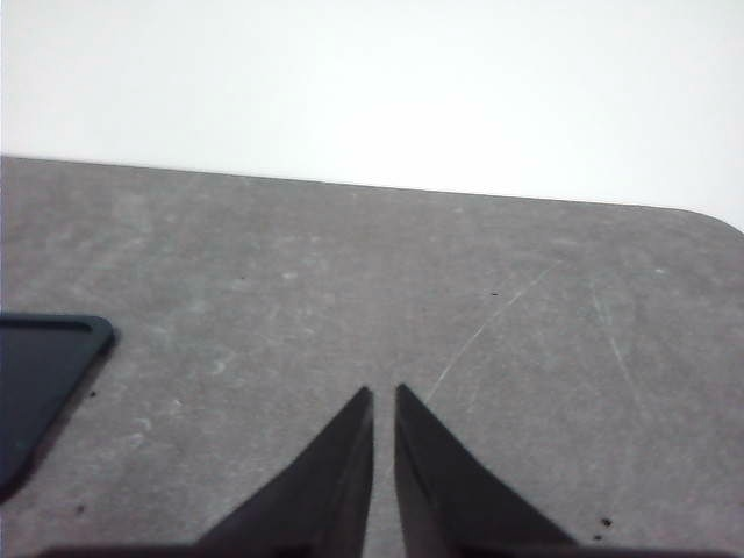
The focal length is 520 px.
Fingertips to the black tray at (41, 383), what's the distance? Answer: 28.3 cm
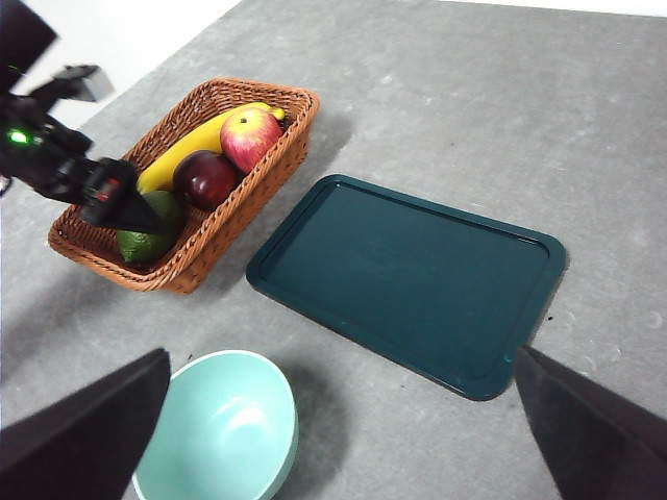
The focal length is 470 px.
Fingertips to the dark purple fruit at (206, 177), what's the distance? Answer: 40.7 cm
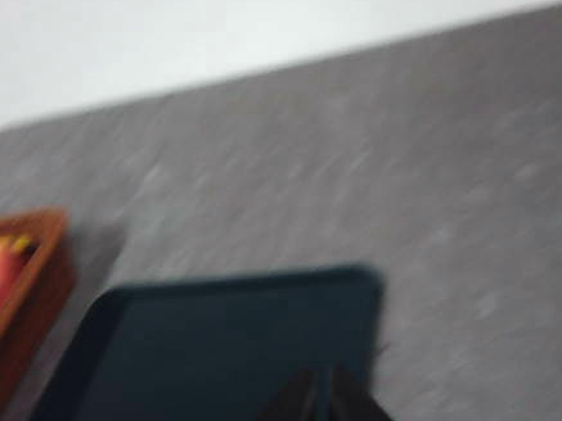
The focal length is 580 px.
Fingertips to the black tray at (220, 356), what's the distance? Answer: 32.0 cm
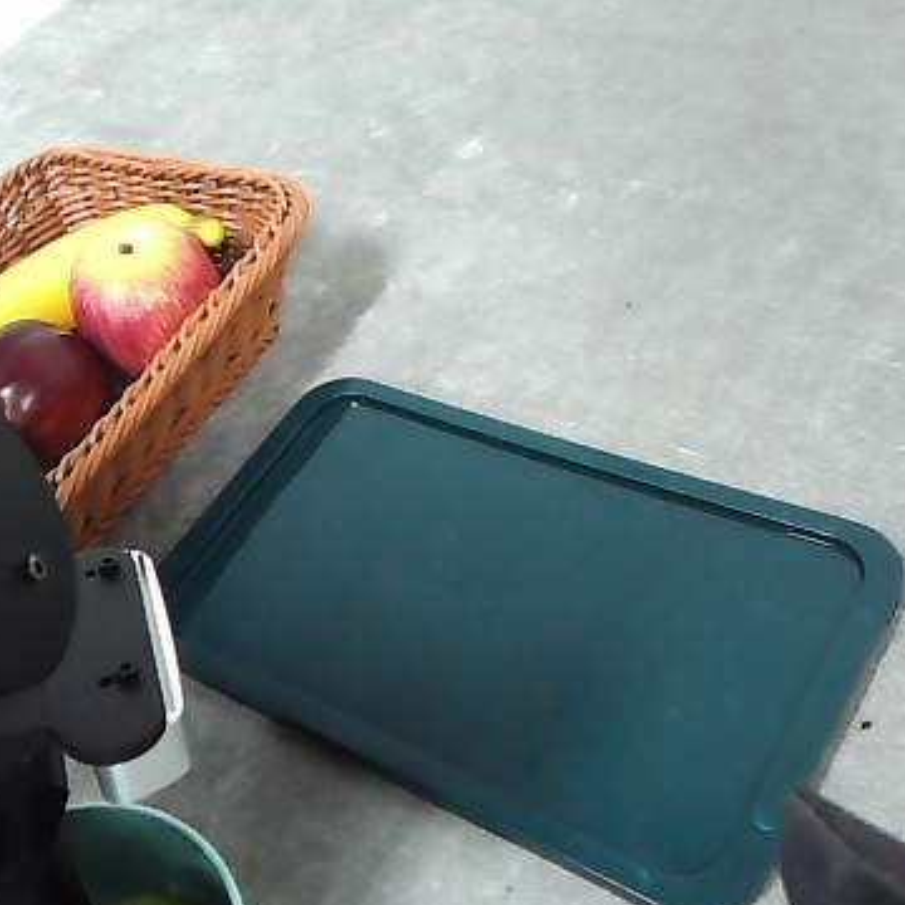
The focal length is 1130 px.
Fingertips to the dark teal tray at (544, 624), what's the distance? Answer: 30.5 cm
